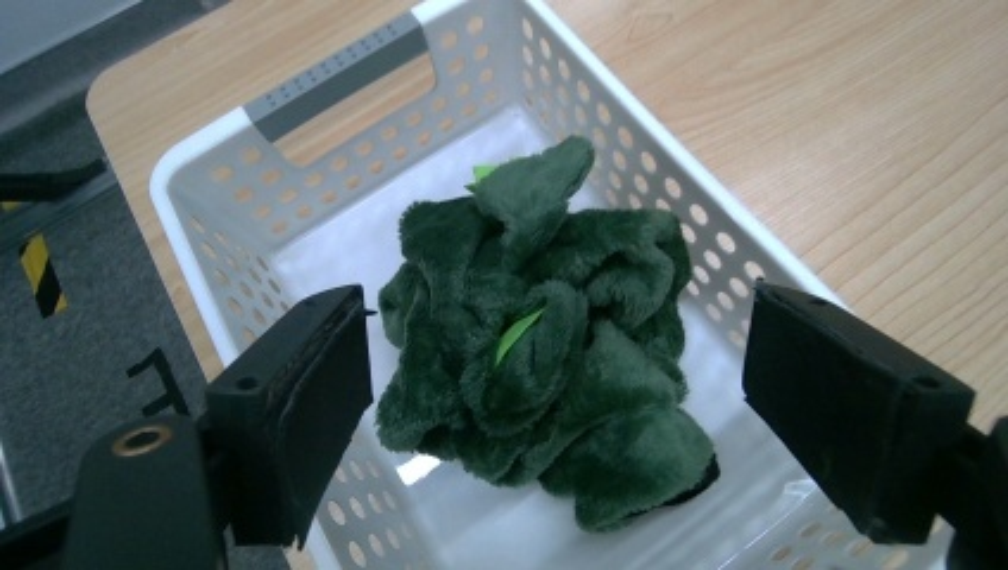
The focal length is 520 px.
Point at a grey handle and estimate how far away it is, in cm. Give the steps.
Position in the image: (338, 77)
Opposite edges: (257, 125), (421, 28)
Apparent span = sqrt((421 - 257)**2 + (125 - 28)**2) = 191 px
Actual span ~ 7.7 cm
Depth = focal length * actual span / apparent span = 520 * 7.7 / 191 = 21.0 cm
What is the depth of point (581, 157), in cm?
17.7
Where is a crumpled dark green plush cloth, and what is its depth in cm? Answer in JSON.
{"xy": [540, 340], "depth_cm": 15.4}
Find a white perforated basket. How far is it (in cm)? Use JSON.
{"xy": [215, 153], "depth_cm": 20.2}
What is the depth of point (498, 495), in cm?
21.5
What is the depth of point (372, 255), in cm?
25.7
